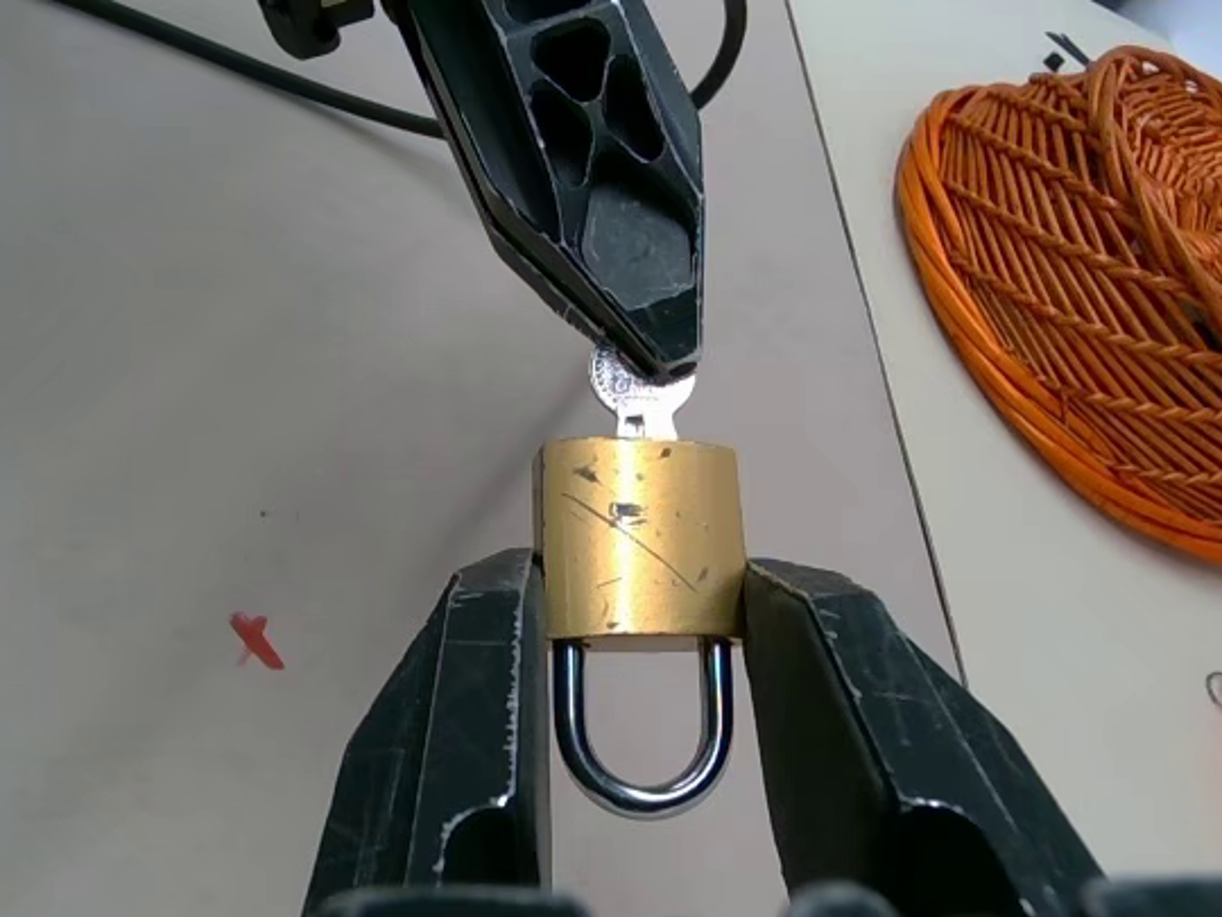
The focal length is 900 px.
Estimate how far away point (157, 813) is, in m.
0.176
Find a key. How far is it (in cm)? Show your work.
Position in the image: (639, 399)
Edges: (593, 386), (678, 411)
Size in the image = √((678 - 593)² + (411 - 386)²) = 89 px
Physical size ≈ 1.2 cm
Distance = focal length · physical size / size in the image = 900 · 1.2 / 89 = 12.1 cm
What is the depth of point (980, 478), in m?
0.342
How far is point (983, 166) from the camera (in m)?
0.388
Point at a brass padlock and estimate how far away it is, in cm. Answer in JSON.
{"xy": [639, 544], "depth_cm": 10.7}
